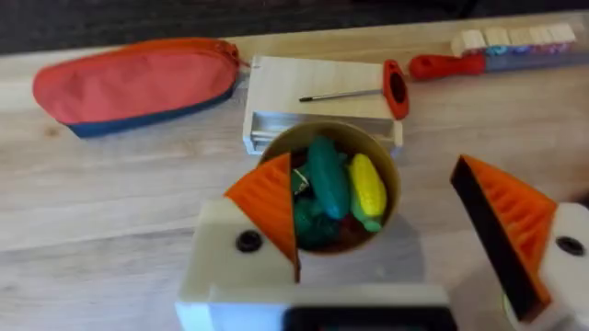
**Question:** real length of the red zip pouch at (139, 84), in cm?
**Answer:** Around 25.4 cm.

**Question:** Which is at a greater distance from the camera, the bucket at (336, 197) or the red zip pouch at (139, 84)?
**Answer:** The red zip pouch.

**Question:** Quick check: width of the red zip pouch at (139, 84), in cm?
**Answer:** Around 10.3 cm.

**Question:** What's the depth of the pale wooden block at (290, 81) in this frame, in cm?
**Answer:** Around 46.2 cm.

